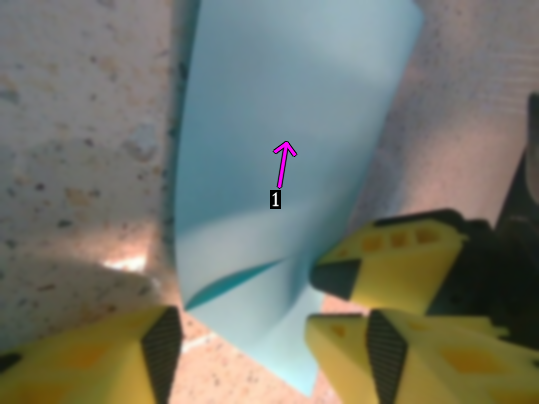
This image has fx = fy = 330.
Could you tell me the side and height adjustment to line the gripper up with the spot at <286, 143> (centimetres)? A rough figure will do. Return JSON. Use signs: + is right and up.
{"right_cm": 0, "up_cm": 4}
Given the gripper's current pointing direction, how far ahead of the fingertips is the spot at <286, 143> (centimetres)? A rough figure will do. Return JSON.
{"answer_cm": 4}
